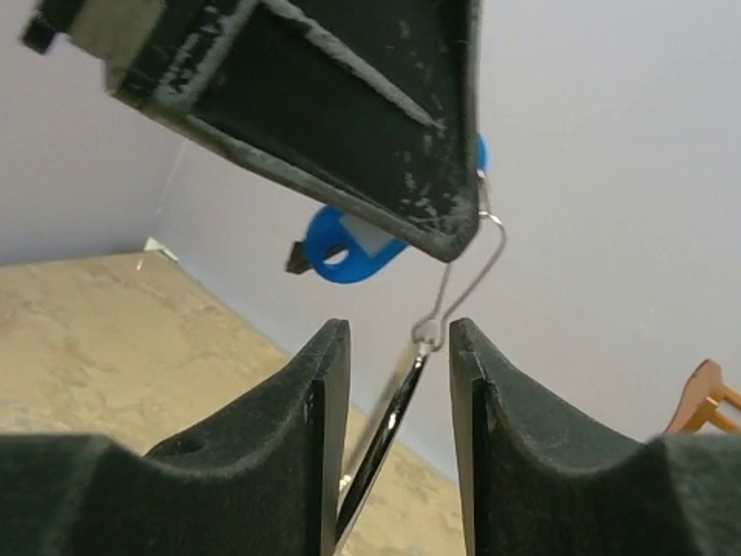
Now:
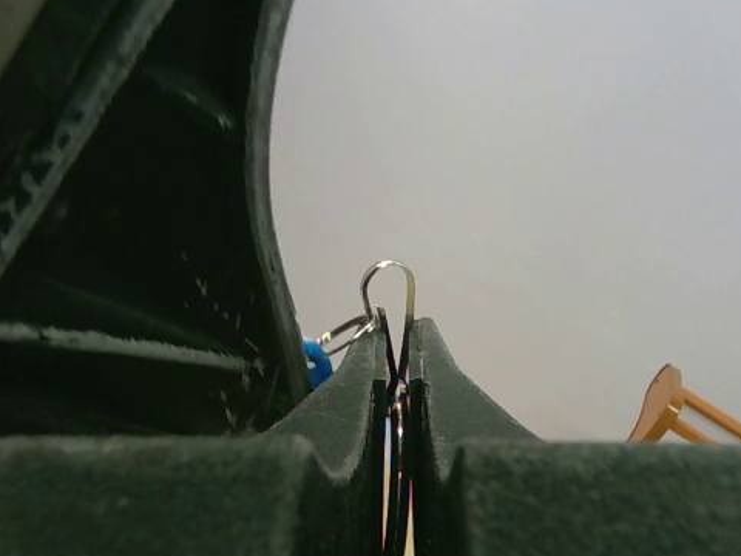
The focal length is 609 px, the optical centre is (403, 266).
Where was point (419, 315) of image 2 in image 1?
[454, 306]
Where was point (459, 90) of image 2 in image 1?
[502, 81]
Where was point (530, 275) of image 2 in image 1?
[568, 268]
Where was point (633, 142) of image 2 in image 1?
[679, 136]
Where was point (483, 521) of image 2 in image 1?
on the gripper
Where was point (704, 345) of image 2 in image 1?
out of view
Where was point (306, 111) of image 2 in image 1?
hidden
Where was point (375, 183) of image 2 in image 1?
hidden
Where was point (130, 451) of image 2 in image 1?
on the gripper
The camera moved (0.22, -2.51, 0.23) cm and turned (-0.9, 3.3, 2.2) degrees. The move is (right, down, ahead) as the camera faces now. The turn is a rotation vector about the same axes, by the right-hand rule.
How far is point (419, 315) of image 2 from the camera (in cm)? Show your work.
Same point in image 1: (454, 306)
Lens distortion: small
With the camera's turn undone = (454, 306) rotated by (0.9, -3.3, -2.2) degrees = (420, 295)
Disparity in y = 295 - 315 = -20 px
Pixels from centre = 295 - 266 = 29 px
Depth = (focal length × move down - pixels from centre × move ahead) / disparity = (609 × (-2.51) - 29 × 0.23) / (-20) = (-1528.59 - 6.67) / (-20) = -1535.26 / (-20) = 76.8 cm
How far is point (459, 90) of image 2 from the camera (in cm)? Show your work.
Same point in image 1: (502, 81)
Lens distortion: small
With the camera's turn undone = (502, 81) rotated by (0.9, -3.3, -2.2) degrees = (459, 69)
Disparity in y = 69 - 90 = -21 px
Pixels from centre = 69 - 266 = -197 px
Depth = (focal length × move down - pixels from centre × move ahead) / disparity = (609 × (-2.51) - (-197) × 0.23) / (-21) = (-1528.59 - (-45.31)) / (-21) = -1483.28 / (-21) = 70.6 cm
